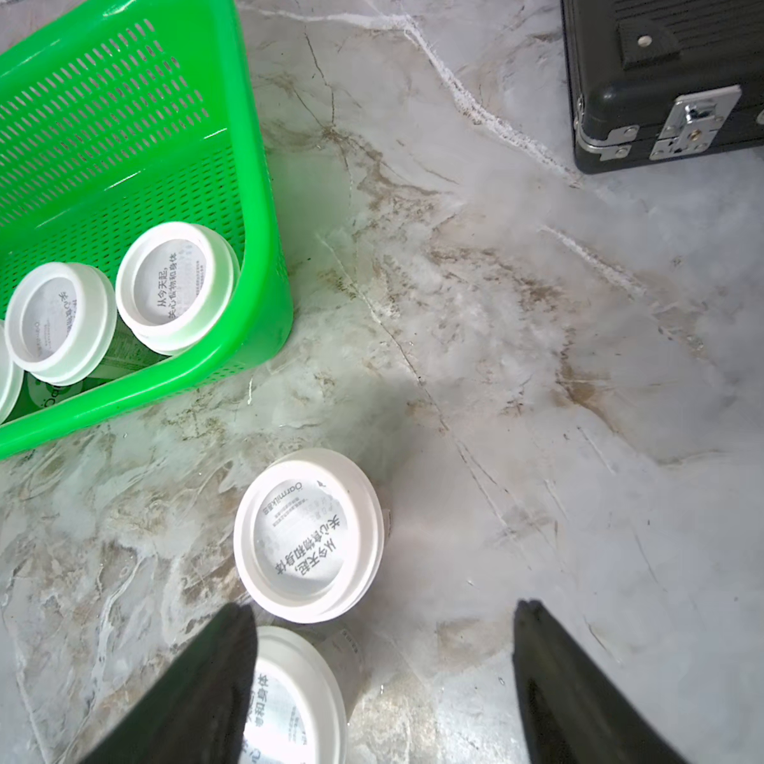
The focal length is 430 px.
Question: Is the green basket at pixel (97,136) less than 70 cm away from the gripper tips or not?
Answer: Yep

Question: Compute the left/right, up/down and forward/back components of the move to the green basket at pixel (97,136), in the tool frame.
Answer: Left by 23.3 cm, up by 9.7 cm, forward by 32.4 cm

